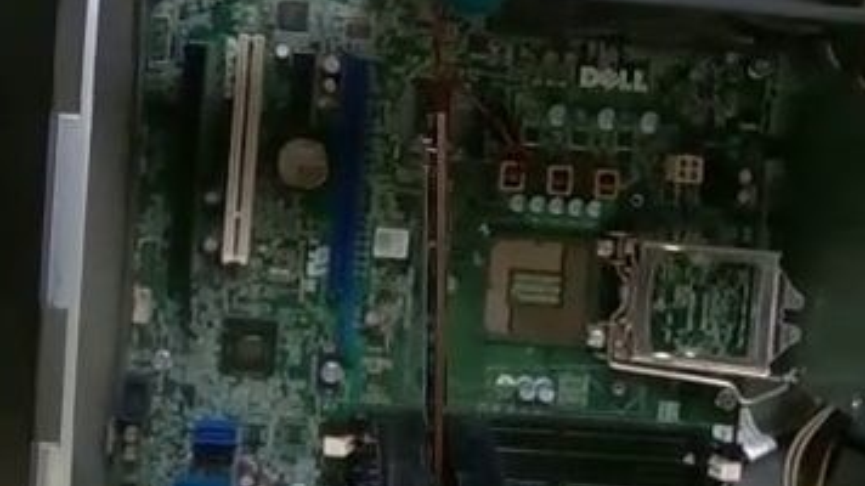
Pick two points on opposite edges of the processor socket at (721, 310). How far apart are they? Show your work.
Actual size ≈ 6.0 cm
Endpoints: (624, 301), (790, 317)
Apparent size = √((790 − 624)² + (317 − 301)²) = 167 px
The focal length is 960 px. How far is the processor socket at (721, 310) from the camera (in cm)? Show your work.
Distance from the camera = focal length × actual size / apparent size = 960 × 6.0 / 167 = 34.5 cm
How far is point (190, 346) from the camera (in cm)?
37.4
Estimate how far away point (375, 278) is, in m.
0.375
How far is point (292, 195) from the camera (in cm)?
37.1
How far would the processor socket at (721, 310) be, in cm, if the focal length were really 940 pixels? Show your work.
Distance from the camera = focal length × actual size / apparent size = 940 × 6.0 / 167 = 33.8 cm
